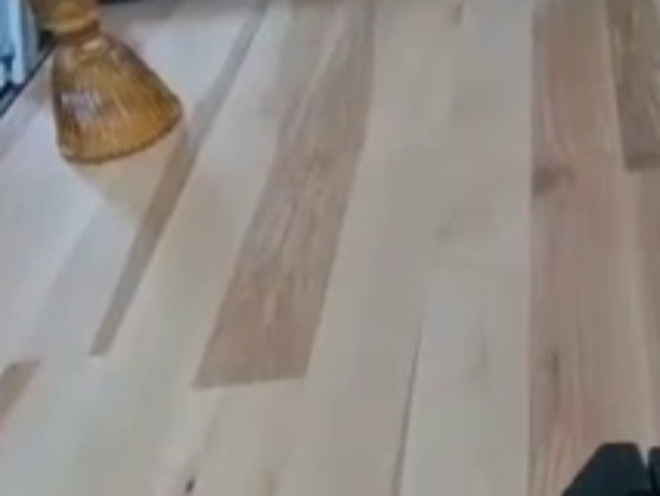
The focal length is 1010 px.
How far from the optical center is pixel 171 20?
71.8 centimetres

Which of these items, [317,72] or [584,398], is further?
[317,72]

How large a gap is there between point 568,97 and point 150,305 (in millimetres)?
229

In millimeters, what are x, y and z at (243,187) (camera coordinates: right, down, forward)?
(-40, -29, 522)

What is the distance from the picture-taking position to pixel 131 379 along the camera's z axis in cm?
42.3

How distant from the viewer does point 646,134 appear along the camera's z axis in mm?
467

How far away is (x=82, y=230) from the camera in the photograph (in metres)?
0.527

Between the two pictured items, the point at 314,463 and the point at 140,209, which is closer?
the point at 314,463

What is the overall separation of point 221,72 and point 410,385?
31.3 cm

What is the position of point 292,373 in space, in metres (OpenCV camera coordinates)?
(-0.013, 0.049, 0.400)

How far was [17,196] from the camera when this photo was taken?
57.0cm

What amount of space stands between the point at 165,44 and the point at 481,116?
251mm

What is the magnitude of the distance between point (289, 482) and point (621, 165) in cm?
21.3

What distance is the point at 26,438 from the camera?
1.355 ft

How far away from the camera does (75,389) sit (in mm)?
429

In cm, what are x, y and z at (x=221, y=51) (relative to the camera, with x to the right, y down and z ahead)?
(-6.2, -12.0, 65.8)

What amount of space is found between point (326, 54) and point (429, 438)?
0.324 metres

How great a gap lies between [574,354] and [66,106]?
0.336m

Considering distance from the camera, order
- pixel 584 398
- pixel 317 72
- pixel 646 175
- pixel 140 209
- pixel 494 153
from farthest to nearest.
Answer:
1. pixel 317 72
2. pixel 140 209
3. pixel 494 153
4. pixel 646 175
5. pixel 584 398

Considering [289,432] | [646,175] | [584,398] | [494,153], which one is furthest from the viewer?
[494,153]

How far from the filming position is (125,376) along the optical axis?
1.399 feet

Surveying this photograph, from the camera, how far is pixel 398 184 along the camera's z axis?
0.489 metres

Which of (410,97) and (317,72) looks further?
(317,72)
